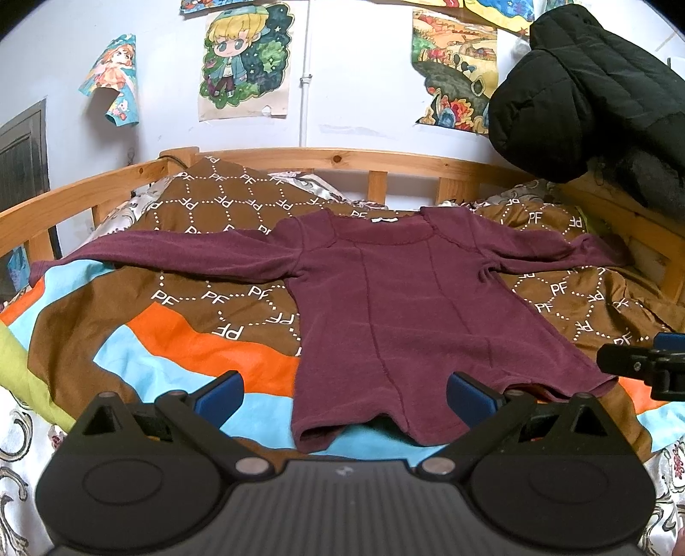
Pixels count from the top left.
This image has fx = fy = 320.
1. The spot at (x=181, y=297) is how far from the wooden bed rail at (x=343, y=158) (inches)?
21.8 in.
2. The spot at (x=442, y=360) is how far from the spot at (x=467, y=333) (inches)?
2.5 in.
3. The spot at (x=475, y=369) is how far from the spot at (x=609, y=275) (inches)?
12.8 in.
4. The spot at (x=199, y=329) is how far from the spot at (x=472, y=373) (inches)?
12.6 in.
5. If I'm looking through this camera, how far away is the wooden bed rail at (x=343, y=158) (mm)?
747 mm.
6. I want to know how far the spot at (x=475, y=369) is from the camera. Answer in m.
0.329 m.
